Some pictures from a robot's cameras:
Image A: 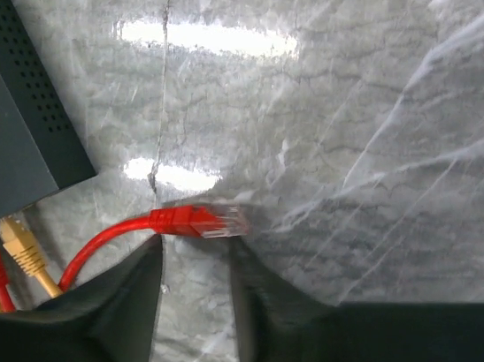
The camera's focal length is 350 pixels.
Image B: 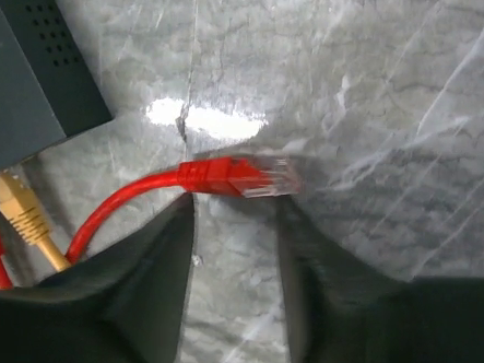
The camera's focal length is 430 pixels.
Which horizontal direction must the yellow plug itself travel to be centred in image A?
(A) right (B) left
(A)
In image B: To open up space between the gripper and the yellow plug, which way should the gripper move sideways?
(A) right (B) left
(A)
